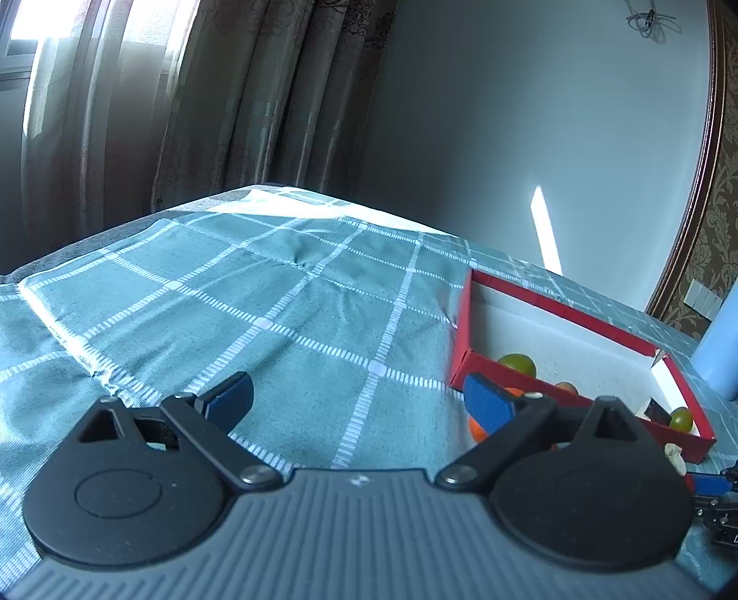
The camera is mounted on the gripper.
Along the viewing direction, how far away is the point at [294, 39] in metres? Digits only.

0.704

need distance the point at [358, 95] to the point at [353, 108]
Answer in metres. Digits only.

0.057

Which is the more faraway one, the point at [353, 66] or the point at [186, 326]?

point at [353, 66]

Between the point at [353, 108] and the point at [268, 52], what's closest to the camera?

point at [268, 52]

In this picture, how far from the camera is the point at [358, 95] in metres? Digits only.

1.162

